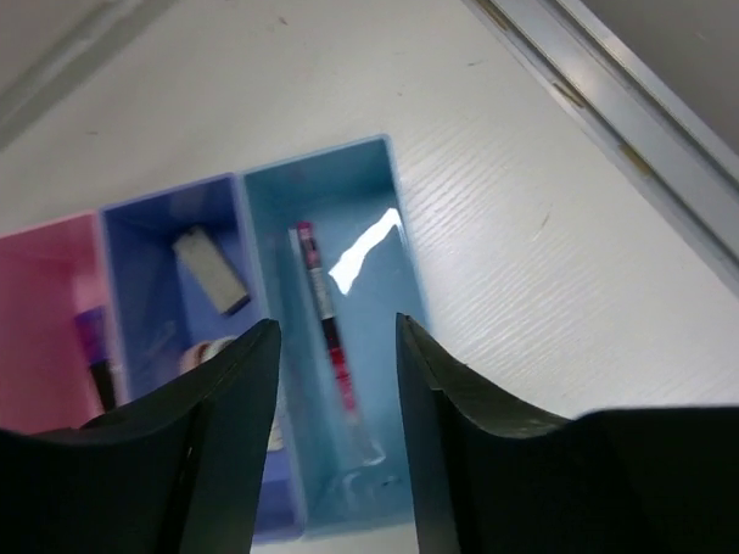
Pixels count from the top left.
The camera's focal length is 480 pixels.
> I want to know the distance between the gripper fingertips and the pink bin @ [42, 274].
About 22.4cm
